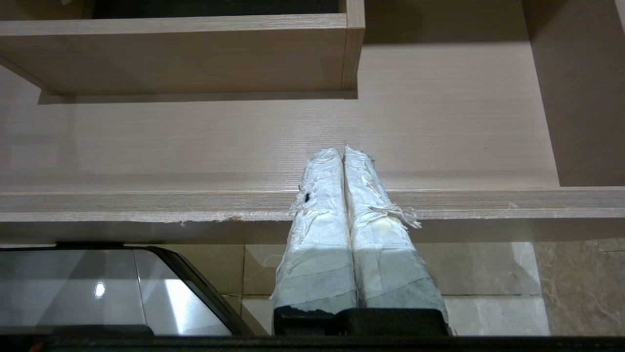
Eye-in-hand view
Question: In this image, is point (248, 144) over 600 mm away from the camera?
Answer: No

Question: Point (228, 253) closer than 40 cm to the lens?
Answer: No

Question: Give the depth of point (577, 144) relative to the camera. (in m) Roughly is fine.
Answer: 0.35 m

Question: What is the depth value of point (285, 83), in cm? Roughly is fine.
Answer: 40 cm

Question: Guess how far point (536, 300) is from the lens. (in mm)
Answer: 582 mm

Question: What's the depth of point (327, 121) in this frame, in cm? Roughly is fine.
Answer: 40 cm

